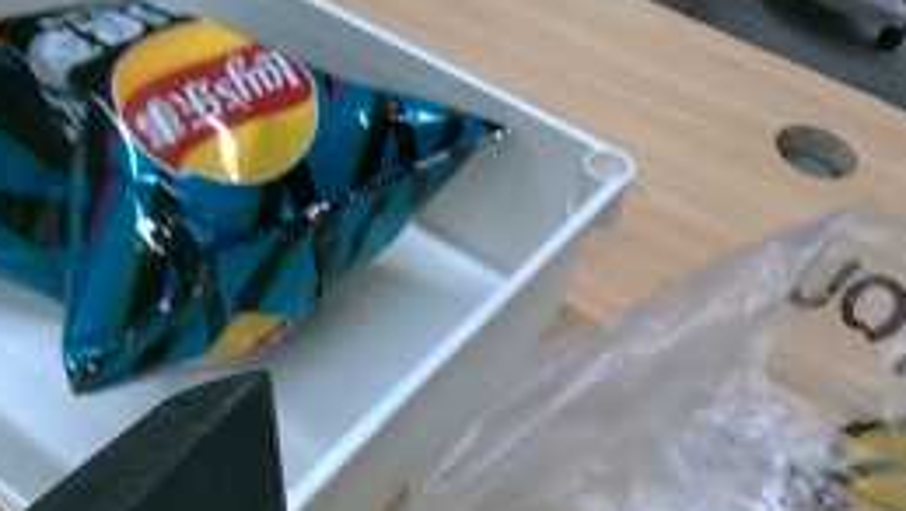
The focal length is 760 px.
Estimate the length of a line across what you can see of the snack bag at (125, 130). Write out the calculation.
True size ≈ 12.8 cm
Edge pixels: (12, 17), (309, 314)
Size in the image = sqrt((309 - 12)^2 + (314 - 17)^2) = 420 px
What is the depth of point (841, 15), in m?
1.834
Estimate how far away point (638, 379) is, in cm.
24.6
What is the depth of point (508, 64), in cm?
45.5
